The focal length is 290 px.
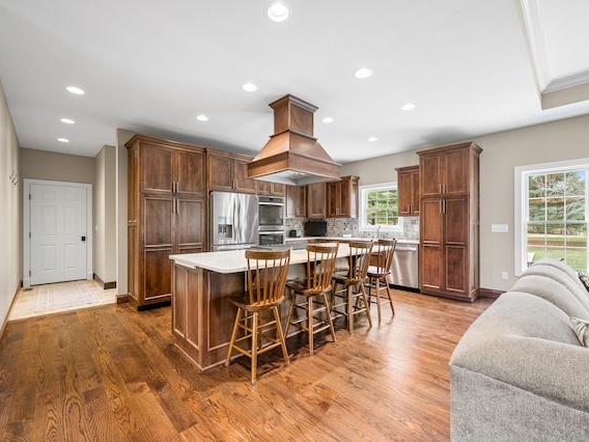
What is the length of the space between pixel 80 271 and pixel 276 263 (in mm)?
5522

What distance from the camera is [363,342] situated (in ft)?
9.58

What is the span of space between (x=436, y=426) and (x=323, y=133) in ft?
12.8

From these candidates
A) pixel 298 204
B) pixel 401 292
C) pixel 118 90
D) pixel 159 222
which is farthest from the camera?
pixel 298 204

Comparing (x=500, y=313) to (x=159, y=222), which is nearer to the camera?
(x=500, y=313)

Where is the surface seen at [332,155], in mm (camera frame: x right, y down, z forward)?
(778, -1376, 6016)

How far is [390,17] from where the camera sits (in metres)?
2.02

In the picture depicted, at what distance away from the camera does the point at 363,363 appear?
2.49 m

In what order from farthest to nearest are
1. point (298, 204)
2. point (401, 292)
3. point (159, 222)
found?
point (298, 204) → point (401, 292) → point (159, 222)

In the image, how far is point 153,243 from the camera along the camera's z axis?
157 inches

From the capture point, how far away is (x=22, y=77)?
2723mm

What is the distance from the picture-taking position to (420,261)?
4.93m

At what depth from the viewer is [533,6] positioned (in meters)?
2.23

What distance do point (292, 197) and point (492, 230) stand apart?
3.84m

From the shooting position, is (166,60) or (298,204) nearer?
(166,60)

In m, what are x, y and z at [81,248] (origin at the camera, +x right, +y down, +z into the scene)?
(-4.46, 0.58, 5.84)

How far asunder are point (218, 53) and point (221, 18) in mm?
423

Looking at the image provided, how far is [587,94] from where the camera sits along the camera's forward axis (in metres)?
3.37

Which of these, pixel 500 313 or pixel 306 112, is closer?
pixel 500 313

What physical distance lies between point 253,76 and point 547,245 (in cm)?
463

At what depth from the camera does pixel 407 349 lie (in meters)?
2.79

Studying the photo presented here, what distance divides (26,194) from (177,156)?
337cm

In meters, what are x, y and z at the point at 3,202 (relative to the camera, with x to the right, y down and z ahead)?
(-3.17, -0.20, 3.01)
